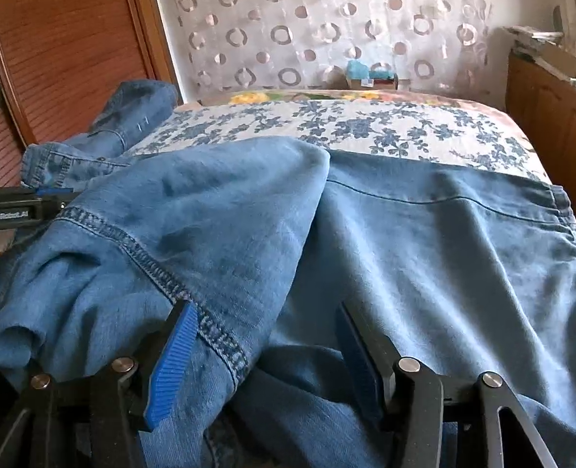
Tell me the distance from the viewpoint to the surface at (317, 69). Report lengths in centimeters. 180.2 centimeters
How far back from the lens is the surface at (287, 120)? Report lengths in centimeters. 40.8 centimeters
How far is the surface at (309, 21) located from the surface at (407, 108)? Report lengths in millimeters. 1676 millimeters
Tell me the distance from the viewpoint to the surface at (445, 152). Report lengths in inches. 11.9 inches
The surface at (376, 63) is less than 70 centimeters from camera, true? no
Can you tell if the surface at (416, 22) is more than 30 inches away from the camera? yes
